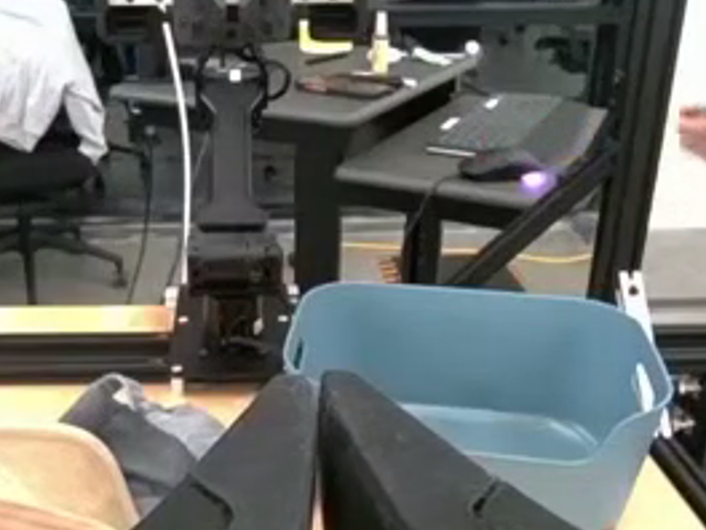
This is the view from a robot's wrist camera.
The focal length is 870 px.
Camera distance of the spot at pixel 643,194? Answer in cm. It's 81.1 centimeters away.
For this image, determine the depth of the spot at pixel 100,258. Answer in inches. Estimated at 122.8 inches.
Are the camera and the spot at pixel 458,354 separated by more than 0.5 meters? yep
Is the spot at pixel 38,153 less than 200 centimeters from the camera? nope
